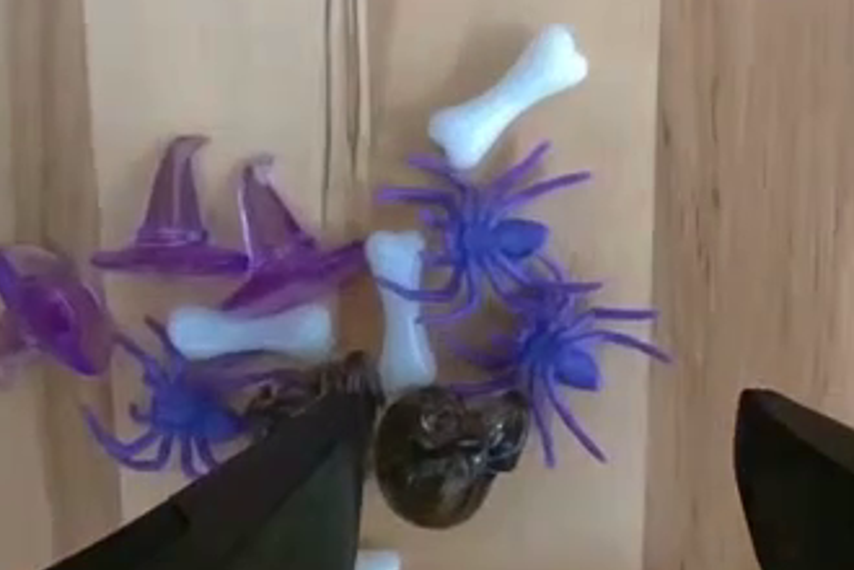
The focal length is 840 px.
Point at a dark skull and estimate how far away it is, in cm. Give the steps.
Pixel: (451, 454)
Opposite edges: (439, 530), (455, 391)
Span in the image = √((455 - 439)² + (530 - 391)²) = 140 px
Real span ≈ 2.2 cm
Distance from the camera = focal length × real span / span in the image = 840 × 2.2 / 140 = 13.2 cm
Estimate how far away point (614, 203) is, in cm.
12.9
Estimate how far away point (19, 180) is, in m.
0.131
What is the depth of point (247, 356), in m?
0.133
